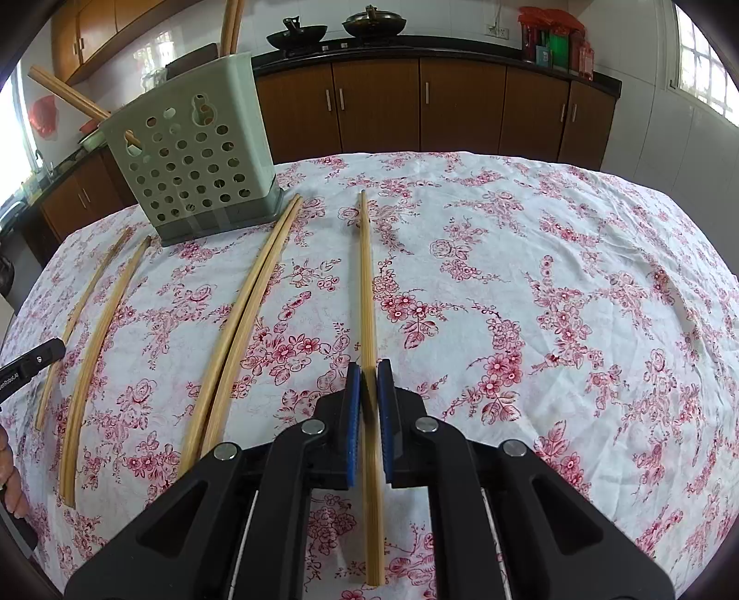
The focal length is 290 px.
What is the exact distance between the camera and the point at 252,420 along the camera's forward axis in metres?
0.12

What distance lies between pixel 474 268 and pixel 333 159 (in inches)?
8.34

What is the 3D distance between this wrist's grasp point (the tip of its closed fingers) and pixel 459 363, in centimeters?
4.2

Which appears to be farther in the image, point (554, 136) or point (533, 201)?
point (554, 136)

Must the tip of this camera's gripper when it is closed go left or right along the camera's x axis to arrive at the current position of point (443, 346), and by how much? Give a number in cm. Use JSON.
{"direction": "right", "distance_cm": 3.5}

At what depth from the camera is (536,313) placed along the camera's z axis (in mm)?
144

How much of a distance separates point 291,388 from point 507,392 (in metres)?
0.10

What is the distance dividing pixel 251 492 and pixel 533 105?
5.162 feet

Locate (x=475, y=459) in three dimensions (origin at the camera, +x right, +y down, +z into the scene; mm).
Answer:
(31, 46, 69)

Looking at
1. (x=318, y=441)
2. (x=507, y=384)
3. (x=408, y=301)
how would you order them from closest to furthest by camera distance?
(x=318, y=441)
(x=507, y=384)
(x=408, y=301)

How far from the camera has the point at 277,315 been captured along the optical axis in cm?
15.6

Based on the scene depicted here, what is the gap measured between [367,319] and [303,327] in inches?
1.37

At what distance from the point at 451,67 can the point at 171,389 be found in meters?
1.38

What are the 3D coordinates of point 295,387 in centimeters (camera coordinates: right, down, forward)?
(-3.4, 4.1, 12.7)

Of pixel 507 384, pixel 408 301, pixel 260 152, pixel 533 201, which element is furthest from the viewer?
pixel 533 201

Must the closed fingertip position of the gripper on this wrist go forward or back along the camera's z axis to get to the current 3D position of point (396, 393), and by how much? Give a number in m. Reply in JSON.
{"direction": "back", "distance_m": 0.033}

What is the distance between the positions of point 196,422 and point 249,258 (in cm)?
12.1

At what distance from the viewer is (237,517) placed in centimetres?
5.1

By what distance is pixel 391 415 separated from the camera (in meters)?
0.09

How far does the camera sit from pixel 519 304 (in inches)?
5.86

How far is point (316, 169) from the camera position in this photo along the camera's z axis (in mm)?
279

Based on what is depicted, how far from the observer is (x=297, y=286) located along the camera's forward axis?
0.556 ft

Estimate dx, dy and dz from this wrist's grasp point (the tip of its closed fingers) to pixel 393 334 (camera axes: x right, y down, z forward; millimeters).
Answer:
(11, -19, 14)

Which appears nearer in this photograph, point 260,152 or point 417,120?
point 260,152

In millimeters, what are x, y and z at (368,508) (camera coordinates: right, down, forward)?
(0, 81, 89)

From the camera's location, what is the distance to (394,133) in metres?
1.15

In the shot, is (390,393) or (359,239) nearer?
(390,393)
